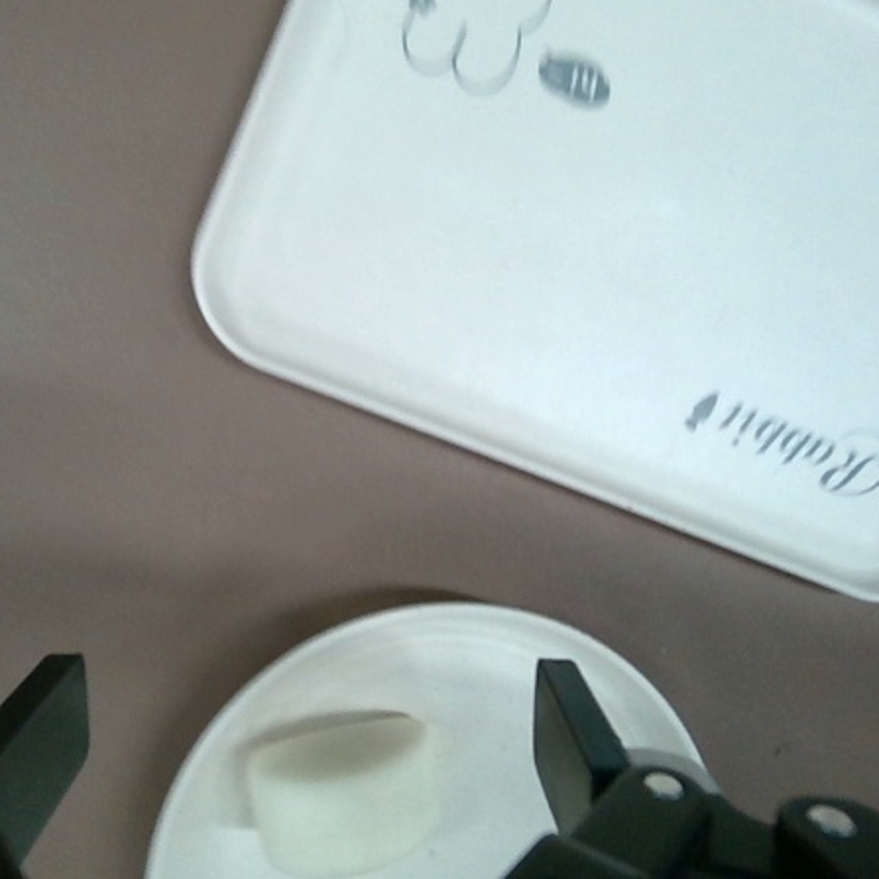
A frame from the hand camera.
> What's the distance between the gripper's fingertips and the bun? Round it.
~4 in.
